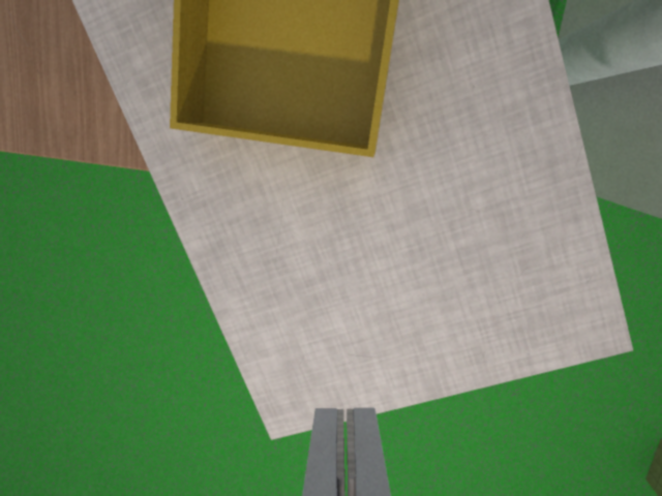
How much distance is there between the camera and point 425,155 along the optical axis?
1.396ft

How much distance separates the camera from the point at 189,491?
5.735ft

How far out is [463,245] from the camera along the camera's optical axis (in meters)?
0.443

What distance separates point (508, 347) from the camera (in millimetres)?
466

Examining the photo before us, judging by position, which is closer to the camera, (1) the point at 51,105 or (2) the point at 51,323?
(1) the point at 51,105

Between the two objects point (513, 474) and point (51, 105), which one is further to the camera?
point (513, 474)

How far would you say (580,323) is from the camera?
0.450 metres

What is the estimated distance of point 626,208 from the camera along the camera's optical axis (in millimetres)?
1286

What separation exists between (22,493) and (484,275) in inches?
88.12

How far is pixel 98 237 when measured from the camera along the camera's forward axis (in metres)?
1.510

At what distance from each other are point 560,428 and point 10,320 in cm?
196.5

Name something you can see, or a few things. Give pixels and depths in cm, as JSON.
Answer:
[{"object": "bin", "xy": [282, 70], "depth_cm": 41.8}]

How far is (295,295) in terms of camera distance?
1.571 feet

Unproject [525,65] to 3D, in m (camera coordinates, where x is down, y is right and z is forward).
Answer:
(-0.161, 0.172, 0.396)

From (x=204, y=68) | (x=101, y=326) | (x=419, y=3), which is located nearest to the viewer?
(x=419, y=3)

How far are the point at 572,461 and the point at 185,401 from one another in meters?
1.363

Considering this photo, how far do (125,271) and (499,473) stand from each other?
1.468m

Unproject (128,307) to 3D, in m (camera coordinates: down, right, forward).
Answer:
(0.208, -0.706, 1.567)
